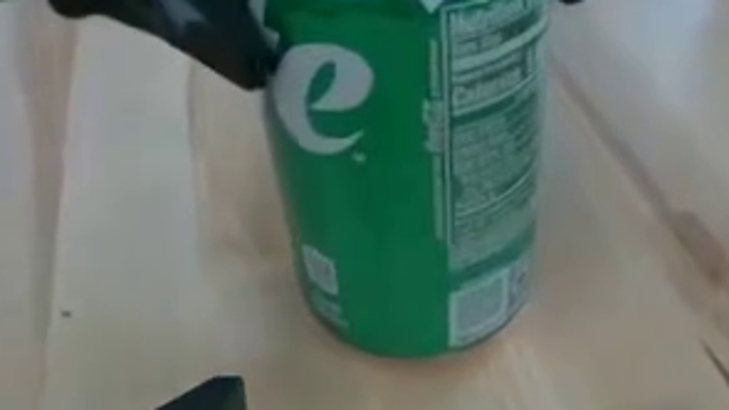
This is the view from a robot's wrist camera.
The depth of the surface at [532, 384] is 20.5 centimeters.
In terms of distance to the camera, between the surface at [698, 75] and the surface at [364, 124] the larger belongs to the surface at [698, 75].
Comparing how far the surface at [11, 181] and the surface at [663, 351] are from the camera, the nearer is the surface at [663, 351].
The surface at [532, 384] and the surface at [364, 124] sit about 8.4 centimeters from each other.
